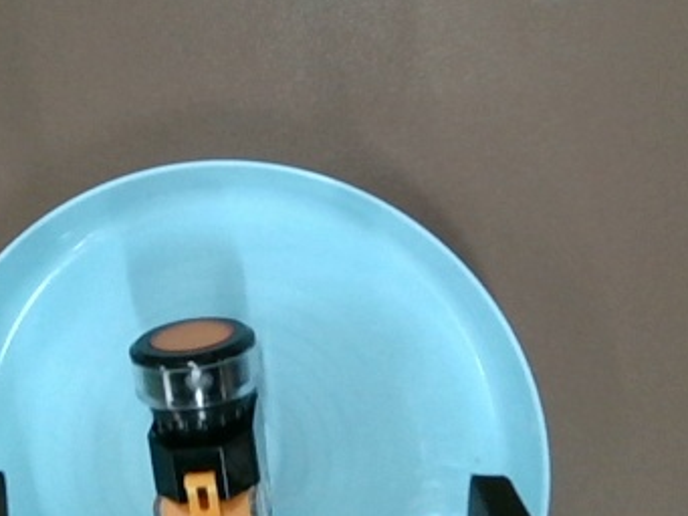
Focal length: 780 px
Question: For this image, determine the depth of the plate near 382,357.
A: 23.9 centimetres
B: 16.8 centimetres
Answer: A

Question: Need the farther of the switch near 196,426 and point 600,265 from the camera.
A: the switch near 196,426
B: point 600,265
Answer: B

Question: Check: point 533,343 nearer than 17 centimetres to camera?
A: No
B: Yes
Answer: A

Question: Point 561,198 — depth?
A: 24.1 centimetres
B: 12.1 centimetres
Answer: A

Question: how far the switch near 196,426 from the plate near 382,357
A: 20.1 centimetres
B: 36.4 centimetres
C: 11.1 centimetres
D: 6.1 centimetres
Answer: D

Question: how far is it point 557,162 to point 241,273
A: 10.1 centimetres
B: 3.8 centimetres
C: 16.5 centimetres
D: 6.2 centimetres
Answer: A

